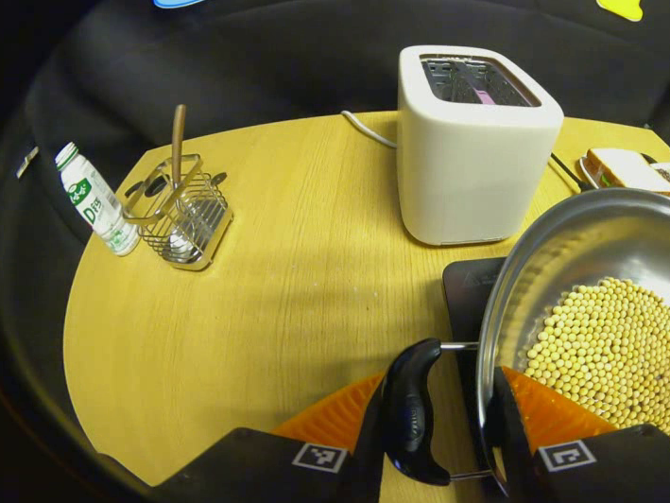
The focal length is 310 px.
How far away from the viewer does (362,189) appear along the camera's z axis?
36.2cm

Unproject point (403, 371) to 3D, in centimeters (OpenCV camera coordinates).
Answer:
(2.6, 6.0, 12.1)

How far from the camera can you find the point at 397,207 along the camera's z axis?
0.332 metres

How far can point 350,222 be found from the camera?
33.4 cm

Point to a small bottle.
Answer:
[94, 199]

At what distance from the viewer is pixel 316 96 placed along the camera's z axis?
1.773ft

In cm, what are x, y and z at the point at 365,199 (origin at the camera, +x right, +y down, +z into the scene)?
(3.4, -7.0, 35.1)

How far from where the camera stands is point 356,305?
0.895 ft

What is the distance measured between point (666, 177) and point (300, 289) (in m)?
0.538

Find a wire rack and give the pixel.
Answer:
(182, 214)

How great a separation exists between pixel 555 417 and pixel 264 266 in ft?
0.980

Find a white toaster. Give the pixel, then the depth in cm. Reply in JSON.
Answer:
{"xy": [475, 143], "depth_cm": 16.8}

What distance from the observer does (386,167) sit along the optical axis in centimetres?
38.0

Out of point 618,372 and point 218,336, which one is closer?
point 618,372

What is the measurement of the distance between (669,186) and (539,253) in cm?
28.6

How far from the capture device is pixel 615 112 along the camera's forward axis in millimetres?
414

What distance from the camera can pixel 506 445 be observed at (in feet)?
0.226

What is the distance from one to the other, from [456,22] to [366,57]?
7.31 inches

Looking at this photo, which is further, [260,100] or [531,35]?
[260,100]

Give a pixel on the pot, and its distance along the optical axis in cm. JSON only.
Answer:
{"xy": [641, 317], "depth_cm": 13.2}

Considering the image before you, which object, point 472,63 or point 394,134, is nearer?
point 472,63
